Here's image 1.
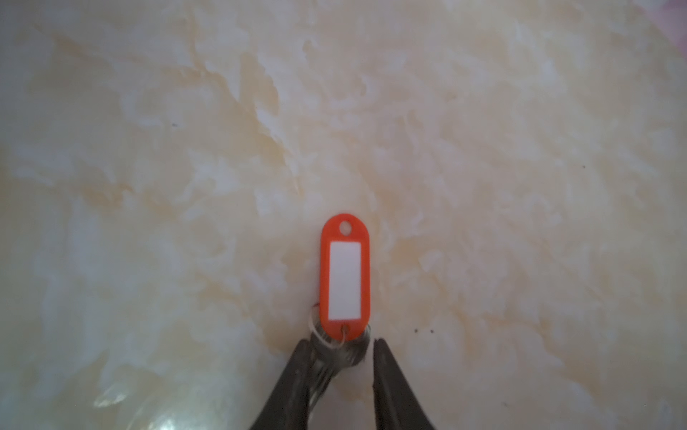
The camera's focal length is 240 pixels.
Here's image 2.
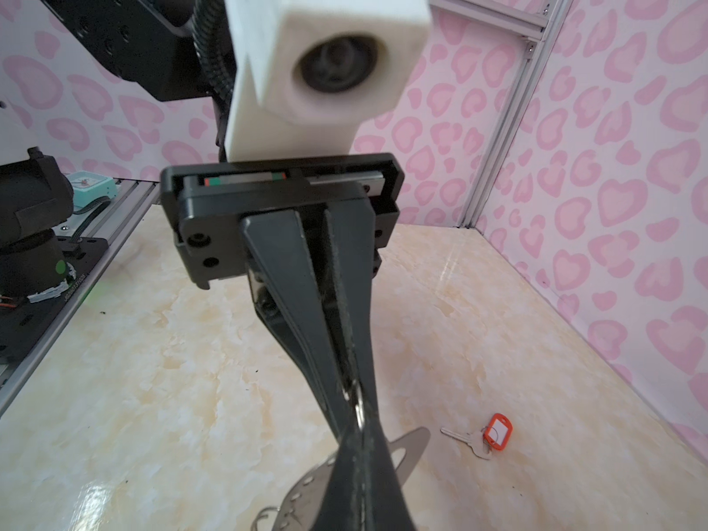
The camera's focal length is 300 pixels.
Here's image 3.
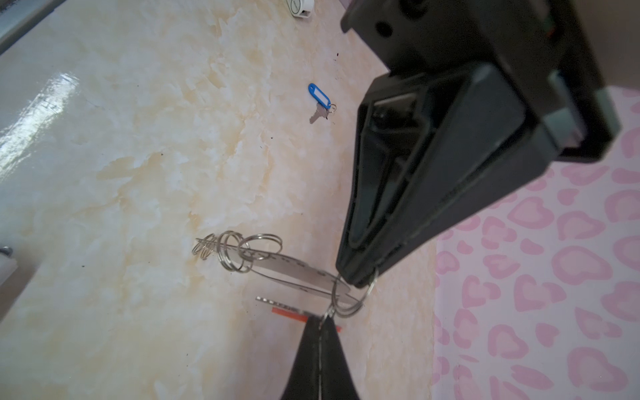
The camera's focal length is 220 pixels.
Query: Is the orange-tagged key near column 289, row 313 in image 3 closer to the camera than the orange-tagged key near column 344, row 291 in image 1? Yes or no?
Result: no
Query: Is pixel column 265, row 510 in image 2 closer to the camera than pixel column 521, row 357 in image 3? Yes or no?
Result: yes
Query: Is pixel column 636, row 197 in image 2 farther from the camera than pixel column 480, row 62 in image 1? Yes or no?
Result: yes
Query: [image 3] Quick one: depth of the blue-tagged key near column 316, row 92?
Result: ~364mm
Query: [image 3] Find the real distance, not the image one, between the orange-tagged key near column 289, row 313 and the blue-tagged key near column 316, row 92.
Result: ~308mm
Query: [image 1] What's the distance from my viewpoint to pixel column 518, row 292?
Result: ~120mm
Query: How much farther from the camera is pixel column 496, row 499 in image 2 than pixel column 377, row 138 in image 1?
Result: 153mm
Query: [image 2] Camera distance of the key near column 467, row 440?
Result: ~308mm
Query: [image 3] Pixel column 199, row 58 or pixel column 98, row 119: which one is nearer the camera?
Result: pixel column 98, row 119
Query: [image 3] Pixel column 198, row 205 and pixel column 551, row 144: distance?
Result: ~252mm
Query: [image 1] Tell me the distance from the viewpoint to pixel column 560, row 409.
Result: ~117mm
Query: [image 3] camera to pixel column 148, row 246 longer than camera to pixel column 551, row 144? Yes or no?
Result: yes
